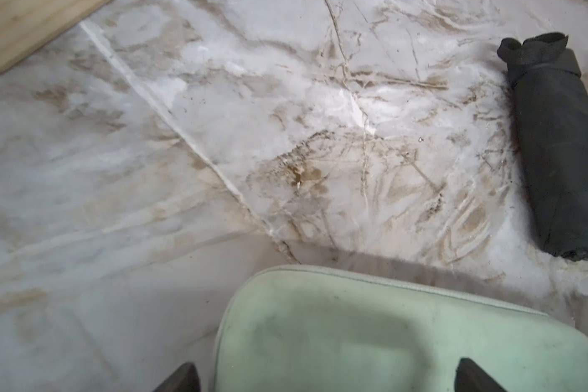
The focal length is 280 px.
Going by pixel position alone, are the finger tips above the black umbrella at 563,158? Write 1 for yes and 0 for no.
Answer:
0.
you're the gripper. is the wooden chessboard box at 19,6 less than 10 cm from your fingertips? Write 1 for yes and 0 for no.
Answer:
0
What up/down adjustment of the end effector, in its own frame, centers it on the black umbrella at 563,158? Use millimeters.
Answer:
The gripper should go 37 mm up.
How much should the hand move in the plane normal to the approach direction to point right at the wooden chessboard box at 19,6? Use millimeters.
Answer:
Go 132 mm left and 108 mm up.
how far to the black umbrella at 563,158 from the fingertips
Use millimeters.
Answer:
The black umbrella at 563,158 is 192 mm away.
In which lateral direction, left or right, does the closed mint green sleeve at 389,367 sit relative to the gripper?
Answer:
Going by the photo, right.
